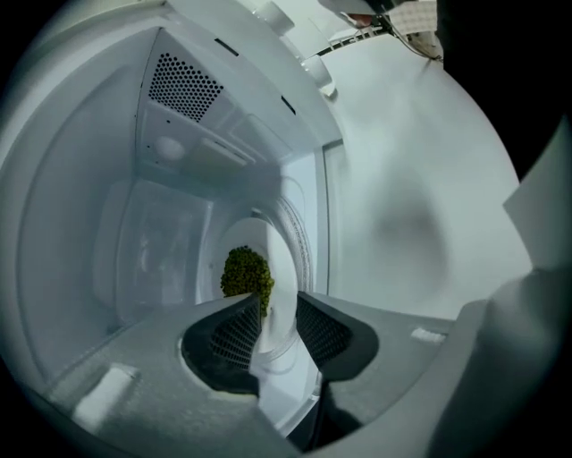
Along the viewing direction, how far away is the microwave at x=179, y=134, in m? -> It's roughly 0.11 m from the lens.
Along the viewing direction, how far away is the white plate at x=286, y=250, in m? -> It's roughly 0.13 m from the lens.
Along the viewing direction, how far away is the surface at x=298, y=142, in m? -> It's roughly 0.13 m from the lens.
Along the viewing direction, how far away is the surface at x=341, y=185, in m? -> It's roughly 0.17 m from the lens.
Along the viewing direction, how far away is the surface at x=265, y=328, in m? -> It's roughly 0.12 m from the lens.
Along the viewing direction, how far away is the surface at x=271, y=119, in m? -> It's roughly 0.11 m from the lens.
